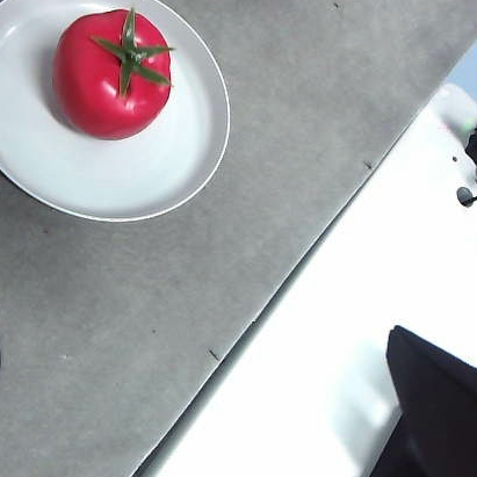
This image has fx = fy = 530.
> Looking at the tomato, how wide is it (meters)?
0.073 m
> Depth of the plate from the viewer (meters)?
0.358 m
> What's the depth to the tomato (meters)?
0.321 m
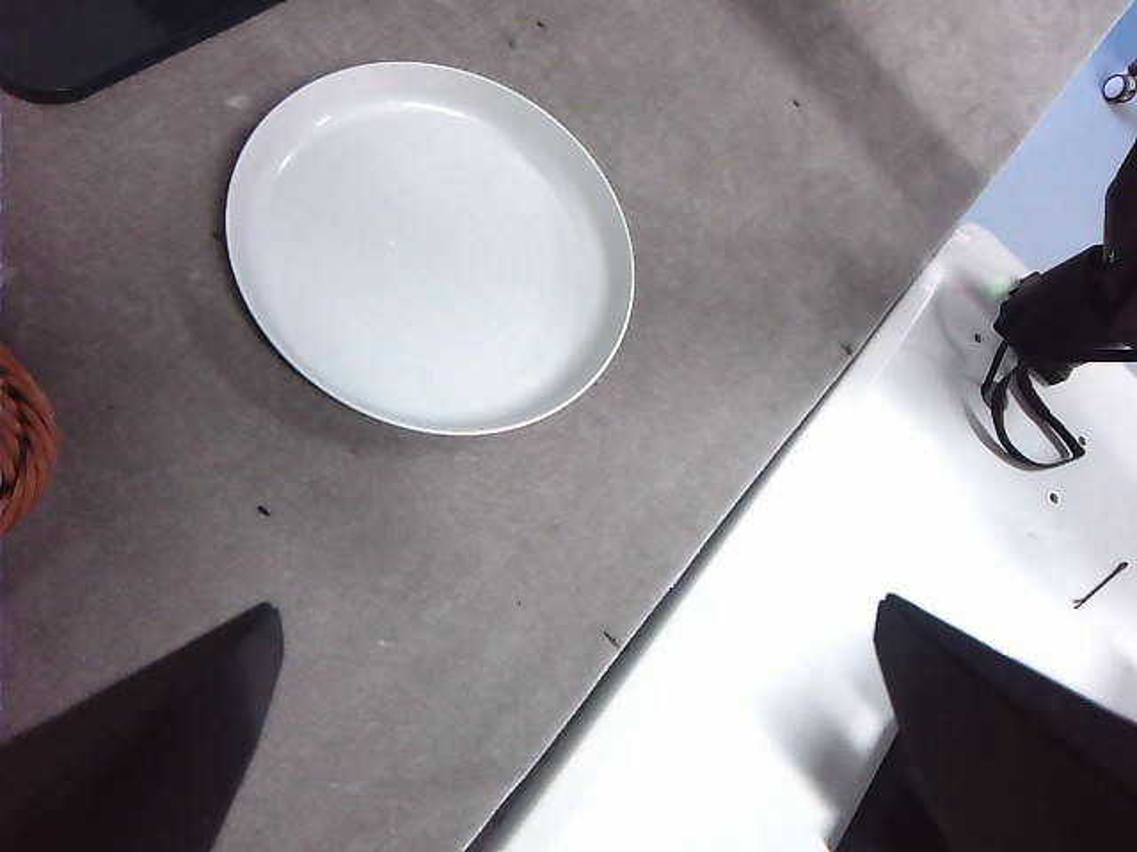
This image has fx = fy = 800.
> Looking at the plate, how wide is it (meters)?
0.189 m
> Depth of the plate from the viewer (meters)?
0.383 m
